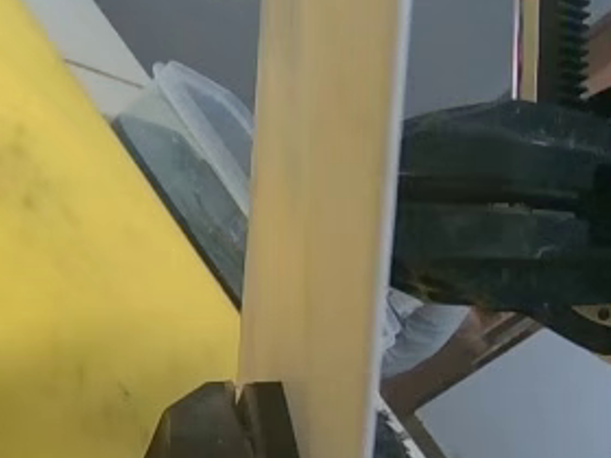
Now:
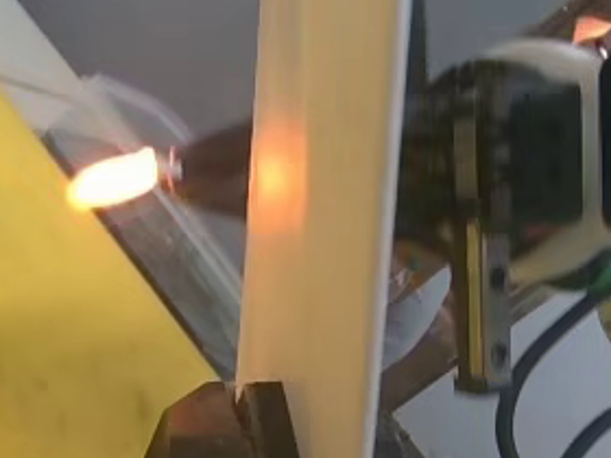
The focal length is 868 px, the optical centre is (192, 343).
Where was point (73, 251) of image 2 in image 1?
[148, 247]
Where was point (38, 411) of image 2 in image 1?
[122, 421]
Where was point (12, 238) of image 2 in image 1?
[90, 233]
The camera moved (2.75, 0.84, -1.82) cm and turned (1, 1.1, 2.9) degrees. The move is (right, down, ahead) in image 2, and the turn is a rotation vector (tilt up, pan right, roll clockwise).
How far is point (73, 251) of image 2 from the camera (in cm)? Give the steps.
Match in image 1: (148, 247)
Lens distortion: small
Without the rotation = (148, 247) rotated by (-1, -1.1, -2.9) degrees = (127, 265)
Parallax in x = 127 − 73 = 54 px
Pixels from centre = 127 − 192 = -65 px
Depth = (focal length × move right − pixels from centre × move ahead) / parallax = (868 × 2.75 − (-65) × (-1.82)) / 54 = (2387 − 118.3) / 54 = 2268.7 / 54 = 42.0 cm
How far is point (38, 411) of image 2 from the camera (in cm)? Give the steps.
Match in image 1: (122, 421)
Lens distortion: small
Without the rotation = (122, 421) rotated by (-1, -1.1, -2.9) degrees = (110, 440)
Parallax in x = 110 − 38 = 72 px
Pixels from centre = 110 − 192 = -82 px
Depth = (focal length × move right − pixels from centre × move ahead) / parallax = (868 × 2.75 − (-82) × (-1.82)) / 72 = (2387 − 149.24) / 72 = 2237.76 / 72 = 31.1 cm
